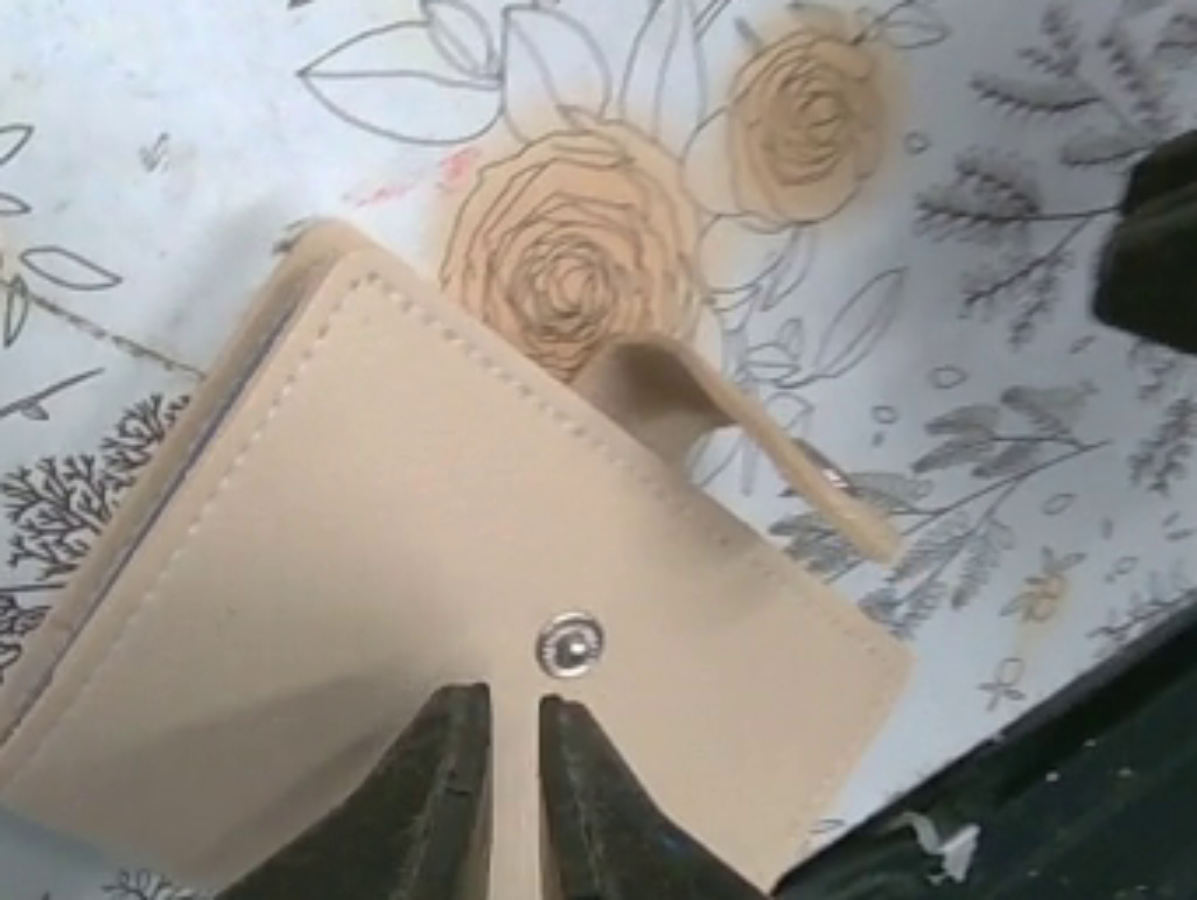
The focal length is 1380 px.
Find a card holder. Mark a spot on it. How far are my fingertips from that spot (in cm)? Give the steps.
Where the fingertips would meet: at (510, 729), depth ≈ 14.9 cm
Card holder: at (386, 513), depth ≈ 15.4 cm
Forward = object depth − fingertip depth = 15.4 − 14.9 = 0.5 cm
Right of the fingertips ≈ -1.4 cm
Down from the fingertips ≈ -2.4 cm
Distance = √(forward² + right² + down²) = √(0.5² + (-1.4)² + (-2.4)²) = 2.8 cm
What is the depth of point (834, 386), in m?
0.206
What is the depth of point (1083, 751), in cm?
26.4
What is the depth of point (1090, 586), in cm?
24.5
